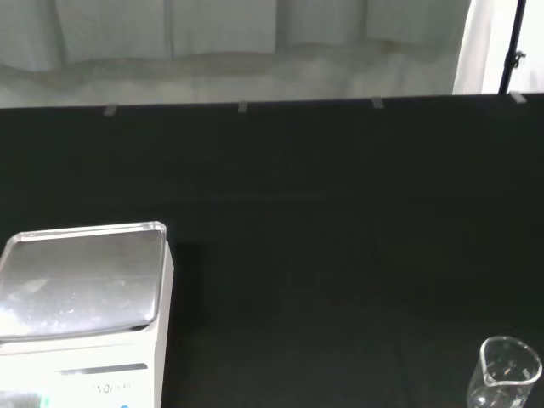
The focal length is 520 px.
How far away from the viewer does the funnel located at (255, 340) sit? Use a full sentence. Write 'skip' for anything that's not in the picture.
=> skip
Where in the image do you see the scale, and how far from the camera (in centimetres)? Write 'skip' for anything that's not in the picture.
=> (85, 306), 54.5 cm
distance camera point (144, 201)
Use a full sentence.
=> The camera sees point (144, 201) at a depth of 79.9 cm.
